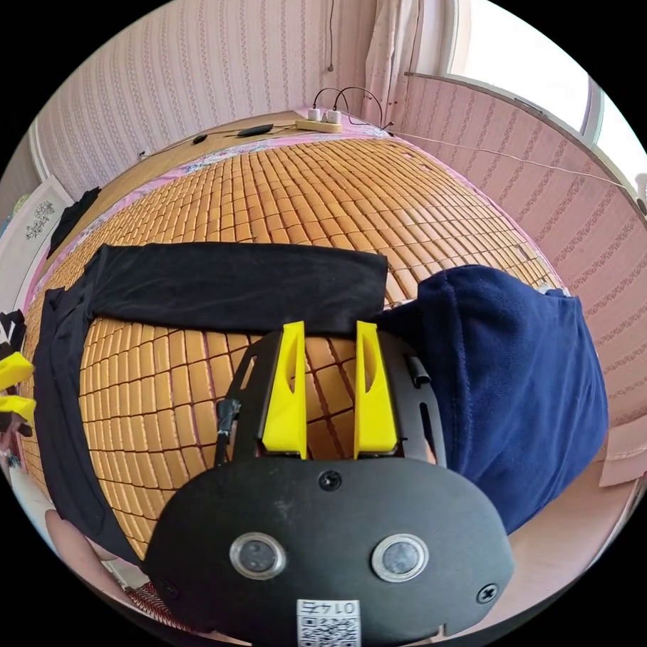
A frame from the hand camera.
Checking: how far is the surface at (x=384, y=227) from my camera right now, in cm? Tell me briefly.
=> The distance from the camera to the surface at (x=384, y=227) is 24.7 centimetres.
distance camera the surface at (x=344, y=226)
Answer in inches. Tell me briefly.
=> The distance from the camera to the surface at (x=344, y=226) is 9.8 inches.
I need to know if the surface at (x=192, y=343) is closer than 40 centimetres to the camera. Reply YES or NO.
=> YES
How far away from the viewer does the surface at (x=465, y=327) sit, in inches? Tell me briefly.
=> The surface at (x=465, y=327) is at a depth of 3.3 inches.
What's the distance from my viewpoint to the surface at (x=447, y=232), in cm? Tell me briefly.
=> The distance from the camera to the surface at (x=447, y=232) is 24.7 centimetres.
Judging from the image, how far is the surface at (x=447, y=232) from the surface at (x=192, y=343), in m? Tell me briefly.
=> The Euclidean distance from the surface at (x=447, y=232) to the surface at (x=192, y=343) measures 0.362 metres.
